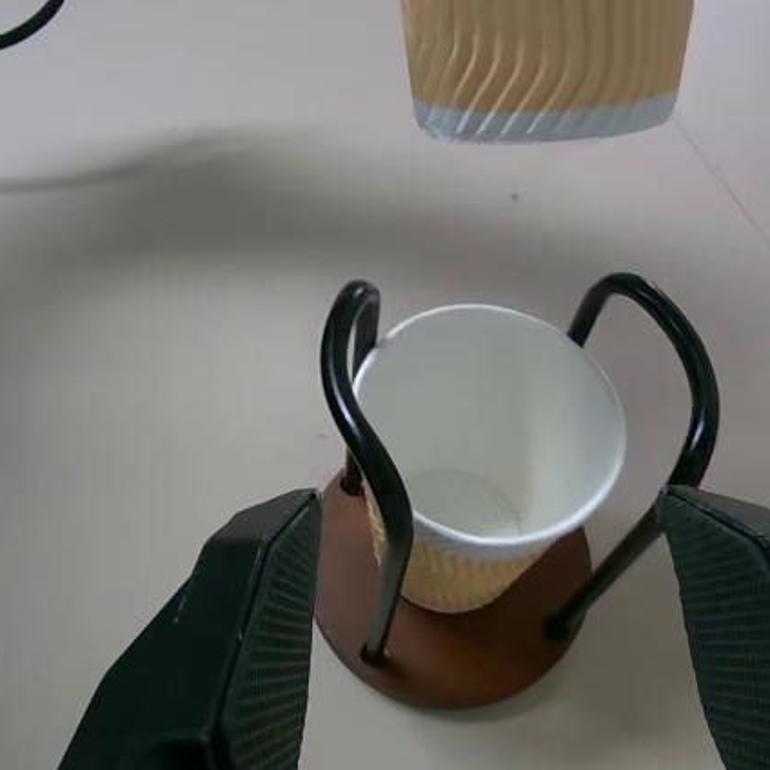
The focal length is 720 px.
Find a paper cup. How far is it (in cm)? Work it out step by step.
Location: (516, 71)
Endpoints: (409, 70), (681, 70)
Apparent size = 681 - 409 = 272 px
True size ≈ 5.5 cm
Depth = focal length · true size / apparent size = 720 · 5.5 / 272 = 14.6 cm
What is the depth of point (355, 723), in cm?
23.0
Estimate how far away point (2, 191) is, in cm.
32.5
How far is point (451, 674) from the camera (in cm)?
23.8
